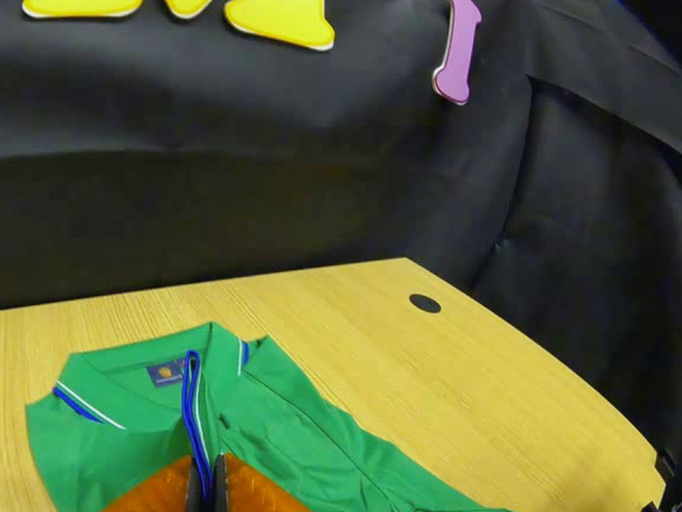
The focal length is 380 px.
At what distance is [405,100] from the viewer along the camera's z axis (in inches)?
20.40

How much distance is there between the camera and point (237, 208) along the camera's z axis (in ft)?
1.38

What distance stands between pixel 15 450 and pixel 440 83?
733mm

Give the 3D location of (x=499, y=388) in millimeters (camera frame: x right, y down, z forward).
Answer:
(199, 160, 394)

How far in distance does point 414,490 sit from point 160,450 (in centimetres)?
19.3

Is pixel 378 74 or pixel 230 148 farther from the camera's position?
pixel 378 74

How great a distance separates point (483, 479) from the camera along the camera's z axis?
259 millimetres

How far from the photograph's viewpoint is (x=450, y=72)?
1.813ft

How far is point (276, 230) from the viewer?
47.8 centimetres

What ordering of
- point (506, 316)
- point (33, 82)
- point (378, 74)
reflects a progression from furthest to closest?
point (506, 316), point (378, 74), point (33, 82)

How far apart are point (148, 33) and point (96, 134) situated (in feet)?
0.42

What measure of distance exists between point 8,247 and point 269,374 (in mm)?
288

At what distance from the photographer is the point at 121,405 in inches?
8.57

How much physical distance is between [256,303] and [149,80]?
30.5cm

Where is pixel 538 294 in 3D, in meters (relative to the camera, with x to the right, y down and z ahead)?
(0.464, 0.073, 0.780)

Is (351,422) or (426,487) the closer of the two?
(426,487)

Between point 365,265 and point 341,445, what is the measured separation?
15.44 inches

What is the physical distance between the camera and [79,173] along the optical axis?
0.28m

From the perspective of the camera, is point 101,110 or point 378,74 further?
point 378,74

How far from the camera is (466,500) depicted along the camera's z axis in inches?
9.00

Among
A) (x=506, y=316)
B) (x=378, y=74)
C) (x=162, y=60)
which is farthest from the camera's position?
(x=506, y=316)

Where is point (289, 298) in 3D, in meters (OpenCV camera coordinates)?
(-0.065, 0.061, 0.466)

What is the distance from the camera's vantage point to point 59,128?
248mm
